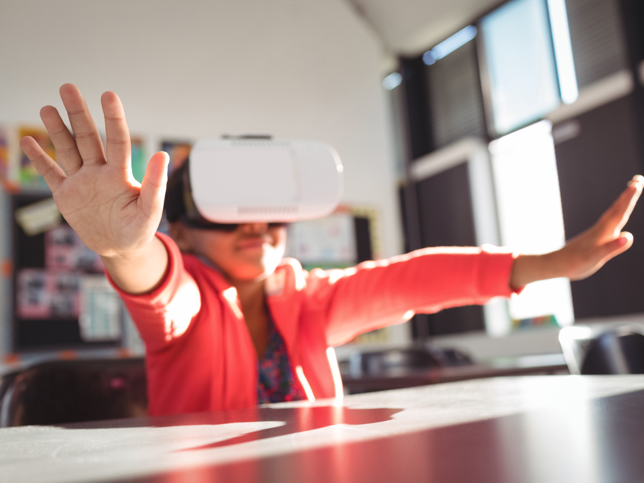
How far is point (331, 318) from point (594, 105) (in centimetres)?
300

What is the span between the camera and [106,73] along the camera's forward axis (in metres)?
1.95

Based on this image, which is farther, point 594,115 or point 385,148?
point 385,148

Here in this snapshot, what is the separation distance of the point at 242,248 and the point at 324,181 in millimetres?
375

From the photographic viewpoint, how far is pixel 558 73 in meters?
3.74

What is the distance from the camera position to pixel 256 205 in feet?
2.00

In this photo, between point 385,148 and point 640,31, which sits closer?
point 640,31

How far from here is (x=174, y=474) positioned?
0.25m

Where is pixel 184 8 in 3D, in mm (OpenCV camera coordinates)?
(-379, -643, 1617)

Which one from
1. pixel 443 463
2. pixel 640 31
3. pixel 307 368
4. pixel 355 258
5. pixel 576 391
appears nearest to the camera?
pixel 443 463

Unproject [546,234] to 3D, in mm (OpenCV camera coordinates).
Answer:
(1434, -45, 3777)

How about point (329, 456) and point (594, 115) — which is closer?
point (329, 456)

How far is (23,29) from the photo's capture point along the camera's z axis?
2.39m

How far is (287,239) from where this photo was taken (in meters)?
4.08

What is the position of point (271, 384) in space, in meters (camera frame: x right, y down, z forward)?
(-0.09, 0.24, 0.99)

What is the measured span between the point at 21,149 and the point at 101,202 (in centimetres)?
12

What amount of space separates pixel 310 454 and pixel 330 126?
13.5 feet

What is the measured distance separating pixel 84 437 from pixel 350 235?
3948 millimetres

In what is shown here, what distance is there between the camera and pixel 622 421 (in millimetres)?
328

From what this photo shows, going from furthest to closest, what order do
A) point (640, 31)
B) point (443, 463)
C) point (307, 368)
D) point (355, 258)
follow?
point (355, 258) → point (640, 31) → point (307, 368) → point (443, 463)

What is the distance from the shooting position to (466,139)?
4.30 meters

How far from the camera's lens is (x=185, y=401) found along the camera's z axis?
2.86ft

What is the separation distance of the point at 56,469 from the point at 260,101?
12.9ft
